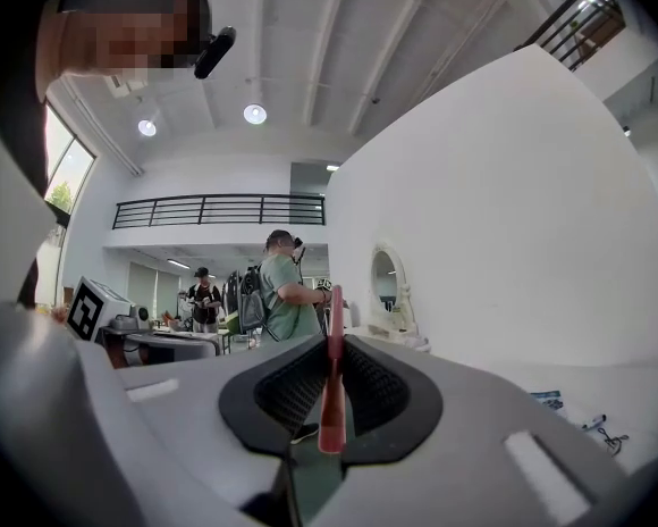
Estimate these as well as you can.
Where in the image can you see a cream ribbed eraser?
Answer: I can't see the cream ribbed eraser here.
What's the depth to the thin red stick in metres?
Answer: 0.1 metres.
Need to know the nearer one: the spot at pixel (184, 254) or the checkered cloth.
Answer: I can't find the checkered cloth in this picture.
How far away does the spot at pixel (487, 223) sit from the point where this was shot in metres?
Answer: About 0.6 metres.
